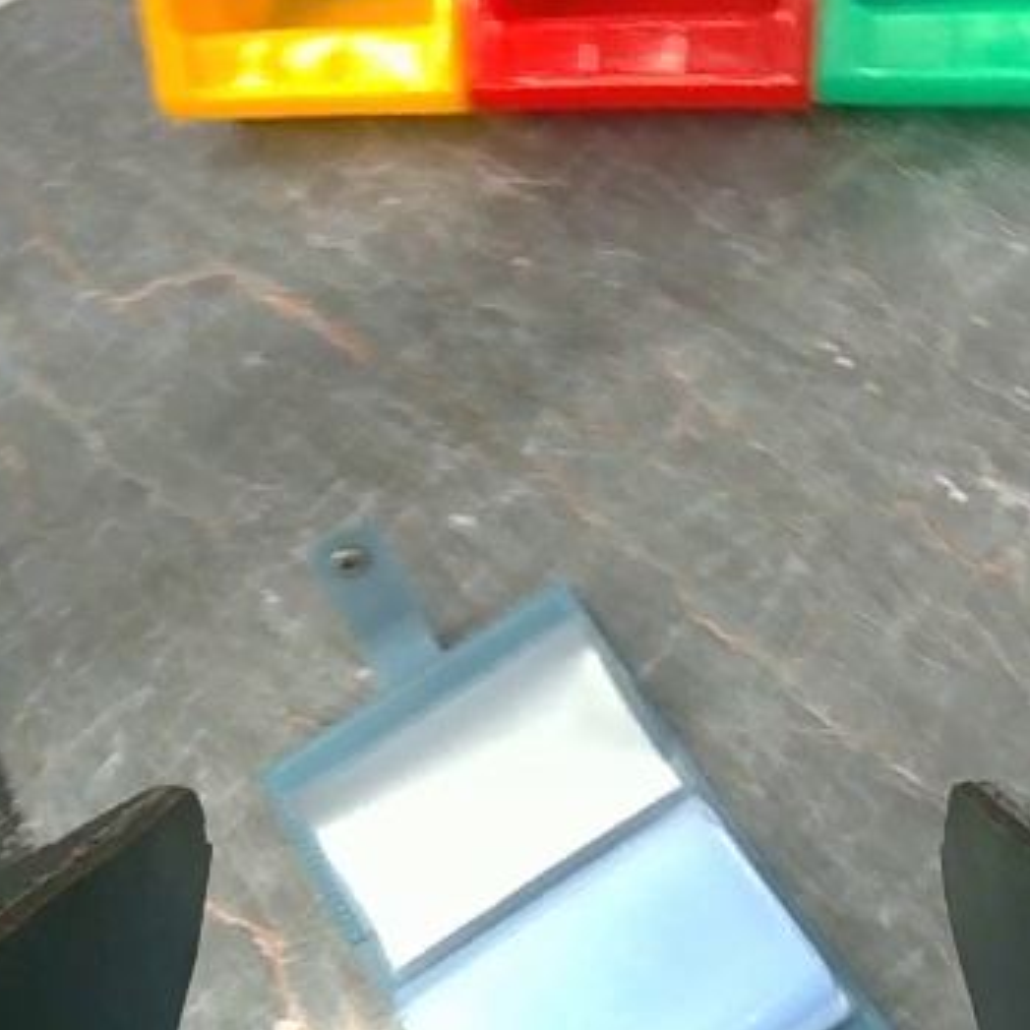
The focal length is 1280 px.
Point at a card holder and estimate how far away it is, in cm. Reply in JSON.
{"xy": [638, 1025], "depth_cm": 31.4}
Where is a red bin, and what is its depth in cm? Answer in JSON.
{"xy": [630, 30], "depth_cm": 42.7}
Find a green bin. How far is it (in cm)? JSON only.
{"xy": [951, 25], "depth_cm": 40.4}
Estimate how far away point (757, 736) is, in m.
0.356
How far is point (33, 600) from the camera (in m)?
0.417
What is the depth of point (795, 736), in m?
0.354
